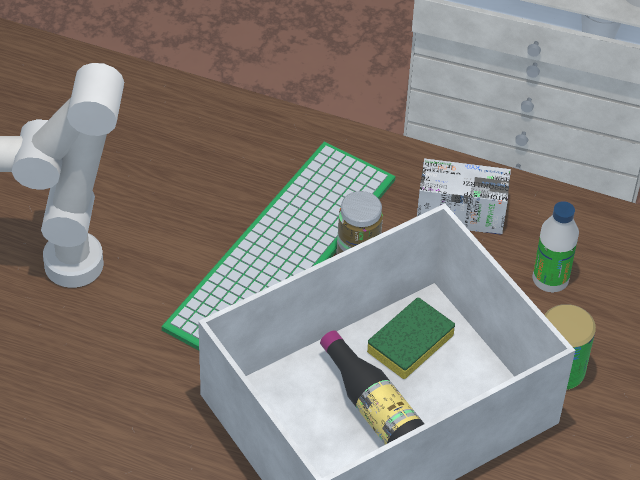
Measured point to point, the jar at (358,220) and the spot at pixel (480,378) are 0.28 m apart.
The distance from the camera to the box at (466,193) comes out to 2.77 m.
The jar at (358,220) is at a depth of 2.67 m.
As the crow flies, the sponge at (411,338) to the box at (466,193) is 0.25 m.
